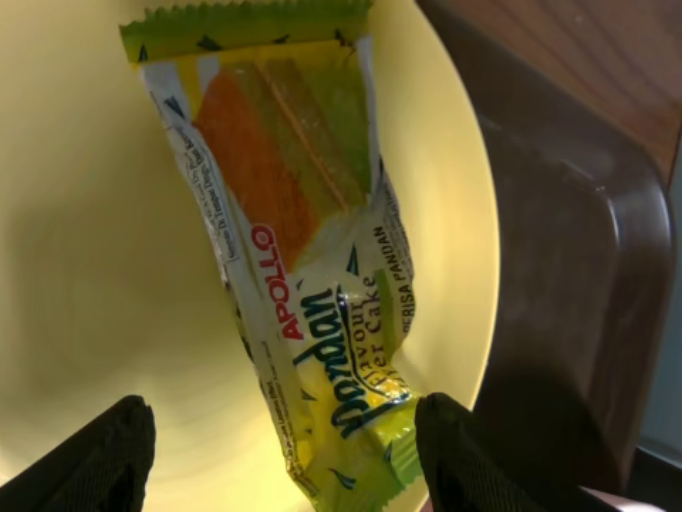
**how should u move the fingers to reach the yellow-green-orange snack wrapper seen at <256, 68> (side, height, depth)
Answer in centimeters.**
0.5 centimetres to the left, 6.5 centimetres up and 3.9 centimetres forward

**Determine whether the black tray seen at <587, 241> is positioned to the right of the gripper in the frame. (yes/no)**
Yes

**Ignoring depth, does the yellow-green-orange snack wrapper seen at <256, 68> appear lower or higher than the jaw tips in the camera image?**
Higher

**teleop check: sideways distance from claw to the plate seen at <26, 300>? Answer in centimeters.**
5.7 centimetres to the left

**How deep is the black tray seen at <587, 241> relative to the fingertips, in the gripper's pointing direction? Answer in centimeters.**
9.9 centimetres

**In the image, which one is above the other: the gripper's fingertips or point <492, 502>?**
The gripper's fingertips

